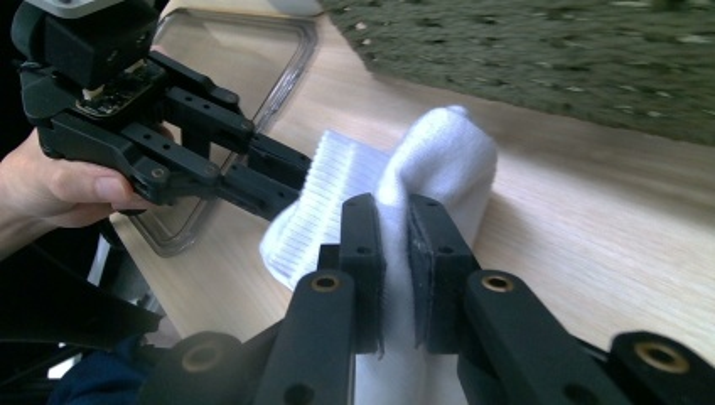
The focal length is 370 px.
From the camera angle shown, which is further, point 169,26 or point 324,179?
point 169,26

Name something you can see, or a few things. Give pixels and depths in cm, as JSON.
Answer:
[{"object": "white sock", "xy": [439, 159], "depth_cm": 11.1}]

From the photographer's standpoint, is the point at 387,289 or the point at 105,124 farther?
the point at 105,124

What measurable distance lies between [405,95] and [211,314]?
6.67 inches

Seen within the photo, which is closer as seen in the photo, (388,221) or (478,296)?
(478,296)

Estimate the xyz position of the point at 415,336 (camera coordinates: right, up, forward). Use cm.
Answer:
(1.4, -3.2, 8.6)

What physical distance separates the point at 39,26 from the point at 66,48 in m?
0.010

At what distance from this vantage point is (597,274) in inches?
4.92

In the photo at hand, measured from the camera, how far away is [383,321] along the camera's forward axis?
0.086m

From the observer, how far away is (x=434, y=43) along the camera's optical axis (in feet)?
0.521

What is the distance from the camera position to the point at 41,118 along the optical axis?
0.525 ft

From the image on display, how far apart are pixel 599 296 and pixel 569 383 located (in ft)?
0.310

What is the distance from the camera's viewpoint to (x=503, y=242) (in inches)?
5.72

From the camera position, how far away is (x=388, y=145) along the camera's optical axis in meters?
0.194

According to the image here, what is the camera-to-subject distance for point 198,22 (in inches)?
15.36

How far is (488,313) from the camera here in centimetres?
6.0

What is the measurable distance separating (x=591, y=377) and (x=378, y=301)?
40 millimetres

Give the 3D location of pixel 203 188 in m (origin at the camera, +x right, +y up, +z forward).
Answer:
(-0.076, 0.006, 0.181)
